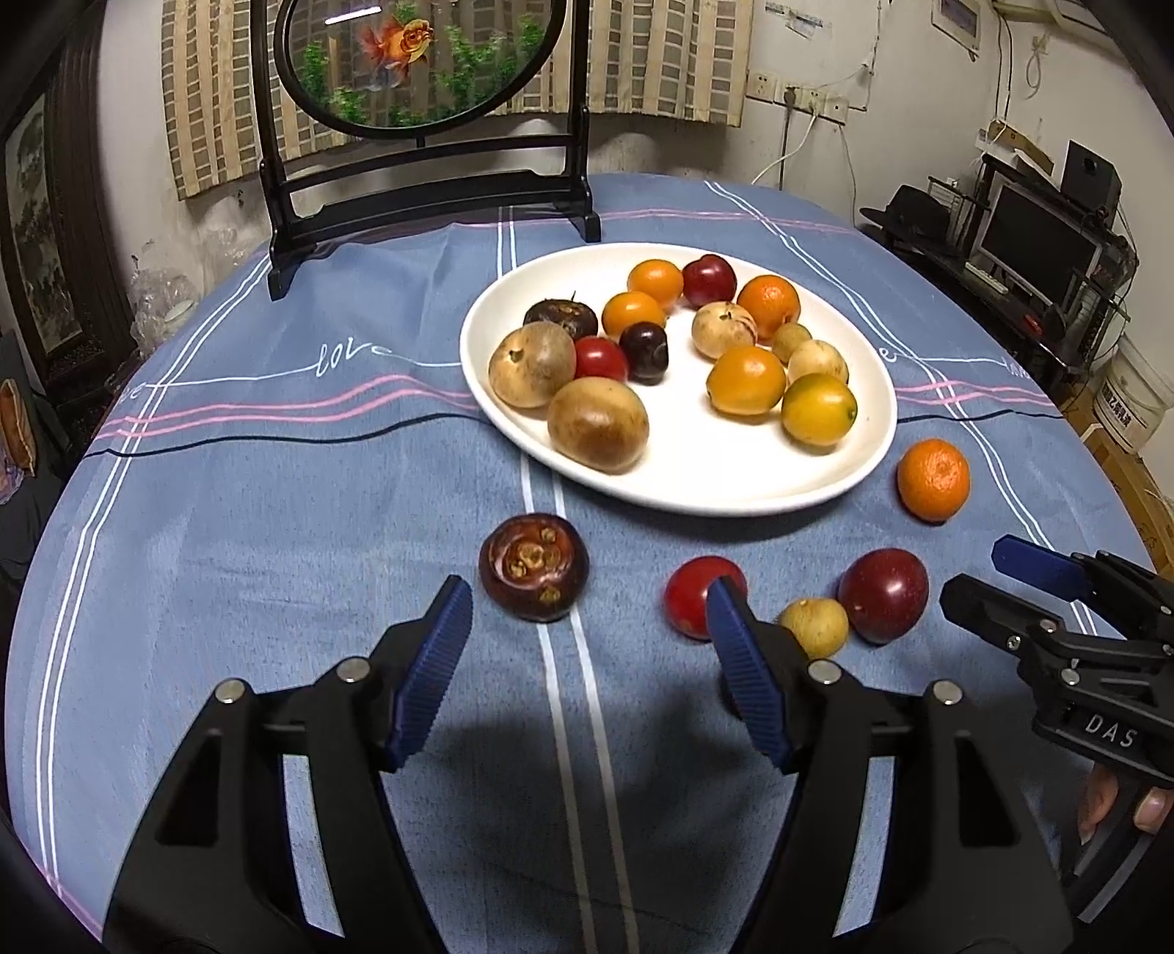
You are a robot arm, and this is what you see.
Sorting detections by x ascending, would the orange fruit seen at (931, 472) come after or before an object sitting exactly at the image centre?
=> after
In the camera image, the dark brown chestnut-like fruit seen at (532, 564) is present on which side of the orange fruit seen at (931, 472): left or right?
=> left
